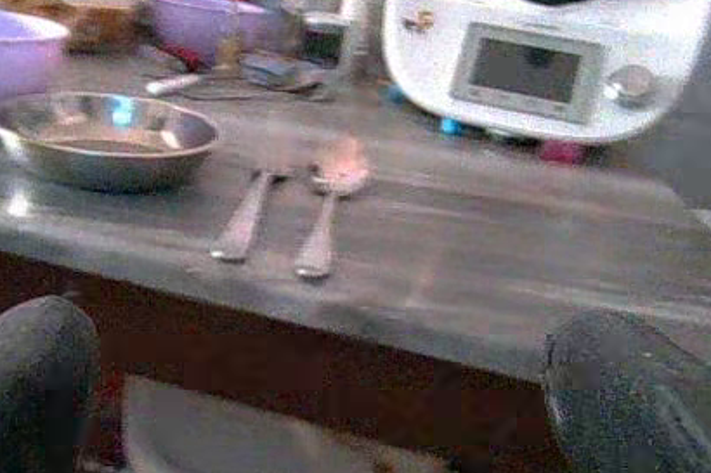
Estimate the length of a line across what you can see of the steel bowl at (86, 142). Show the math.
True size ≈ 13.0 cm
Edges: (0, 142), (215, 142)
Size in pixels = 215 - 0 = 215 px
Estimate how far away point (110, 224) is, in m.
0.379
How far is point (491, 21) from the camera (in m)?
0.676
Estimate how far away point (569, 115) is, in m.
0.665
